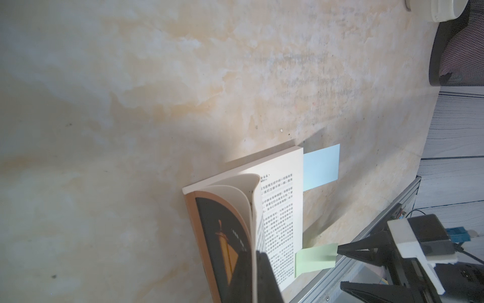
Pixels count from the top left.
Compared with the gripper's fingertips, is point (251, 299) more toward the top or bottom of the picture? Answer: Bottom.
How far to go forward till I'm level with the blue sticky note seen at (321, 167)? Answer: 161 mm.
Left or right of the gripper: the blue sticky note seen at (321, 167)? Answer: Right.
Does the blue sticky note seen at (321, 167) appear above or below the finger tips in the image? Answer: Above.
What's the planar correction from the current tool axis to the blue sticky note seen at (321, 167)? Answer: 115 mm to the right / 41 mm down.
